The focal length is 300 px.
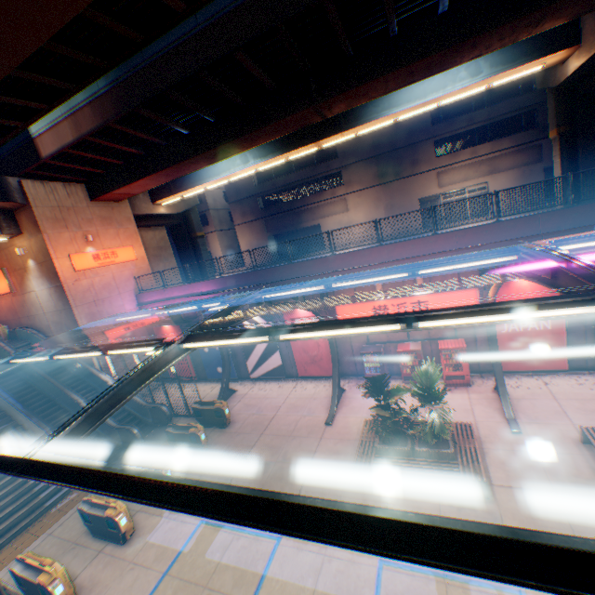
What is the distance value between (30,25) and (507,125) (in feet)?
115

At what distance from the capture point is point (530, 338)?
13.2 m

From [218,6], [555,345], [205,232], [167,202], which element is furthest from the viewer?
[205,232]

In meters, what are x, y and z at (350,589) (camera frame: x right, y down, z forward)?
(1.31, 7.15, 7.28)

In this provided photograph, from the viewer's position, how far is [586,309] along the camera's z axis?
3.61 metres

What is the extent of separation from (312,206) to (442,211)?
14.3 metres

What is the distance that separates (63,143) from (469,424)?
22.0 m

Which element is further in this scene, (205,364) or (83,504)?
(205,364)

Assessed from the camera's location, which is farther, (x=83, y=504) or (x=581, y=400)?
(x=581, y=400)

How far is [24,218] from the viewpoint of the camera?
17.3 metres

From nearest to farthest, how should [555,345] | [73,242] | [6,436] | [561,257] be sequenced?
[561,257] → [555,345] → [6,436] → [73,242]

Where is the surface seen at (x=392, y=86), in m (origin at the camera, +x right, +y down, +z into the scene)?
(4.23, -9.34, 13.20)

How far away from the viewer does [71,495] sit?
13.0 meters

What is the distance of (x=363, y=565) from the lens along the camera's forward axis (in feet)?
25.3

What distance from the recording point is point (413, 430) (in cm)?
997

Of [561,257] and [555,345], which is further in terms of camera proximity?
[555,345]

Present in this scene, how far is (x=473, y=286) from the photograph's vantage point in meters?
13.4

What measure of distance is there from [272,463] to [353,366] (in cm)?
703

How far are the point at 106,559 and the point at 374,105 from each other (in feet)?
76.9

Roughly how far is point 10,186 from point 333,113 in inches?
701

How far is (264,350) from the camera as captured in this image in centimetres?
1873

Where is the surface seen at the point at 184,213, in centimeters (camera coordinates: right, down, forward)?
(-1124, -837, 2961)

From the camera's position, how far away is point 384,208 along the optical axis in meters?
33.2
